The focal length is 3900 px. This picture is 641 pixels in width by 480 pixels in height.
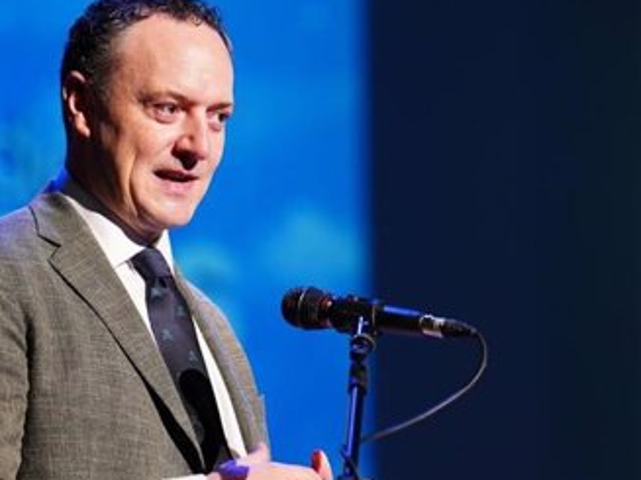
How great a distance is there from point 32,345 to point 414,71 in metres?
5.54

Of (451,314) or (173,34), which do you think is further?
(451,314)

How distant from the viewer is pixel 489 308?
35.8 feet

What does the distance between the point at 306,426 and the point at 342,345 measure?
12.3 inches

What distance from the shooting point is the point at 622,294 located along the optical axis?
11586 mm

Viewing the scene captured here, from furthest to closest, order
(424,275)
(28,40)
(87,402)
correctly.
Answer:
(424,275), (28,40), (87,402)

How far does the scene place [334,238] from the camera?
9.86 metres

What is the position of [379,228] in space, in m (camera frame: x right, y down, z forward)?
(0.16, -0.03, 10.30)

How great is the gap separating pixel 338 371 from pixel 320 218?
390 millimetres

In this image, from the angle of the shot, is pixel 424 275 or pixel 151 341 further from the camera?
pixel 424 275

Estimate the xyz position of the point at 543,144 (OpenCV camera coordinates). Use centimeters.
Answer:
(65, -28, 1130)

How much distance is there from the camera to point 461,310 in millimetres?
10674

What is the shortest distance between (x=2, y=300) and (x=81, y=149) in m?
0.70

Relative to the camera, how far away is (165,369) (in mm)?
5418

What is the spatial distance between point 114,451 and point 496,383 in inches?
225

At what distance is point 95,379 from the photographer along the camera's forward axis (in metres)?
5.23

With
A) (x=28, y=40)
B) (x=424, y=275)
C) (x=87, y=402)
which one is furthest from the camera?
(x=424, y=275)

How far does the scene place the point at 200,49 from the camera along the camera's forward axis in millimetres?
5816

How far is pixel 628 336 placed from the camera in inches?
456

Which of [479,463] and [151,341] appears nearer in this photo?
[151,341]

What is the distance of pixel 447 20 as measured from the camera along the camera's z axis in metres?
11.0

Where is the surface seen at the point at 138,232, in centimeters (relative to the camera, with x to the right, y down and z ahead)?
(-27, -1, 581)

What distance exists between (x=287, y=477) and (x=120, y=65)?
991 mm
